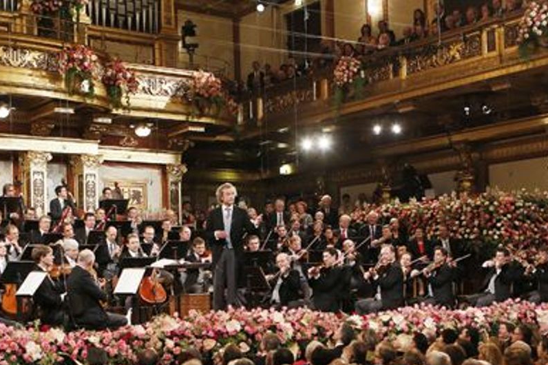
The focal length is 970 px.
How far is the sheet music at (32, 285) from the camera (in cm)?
932.8
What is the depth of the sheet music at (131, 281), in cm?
999.2
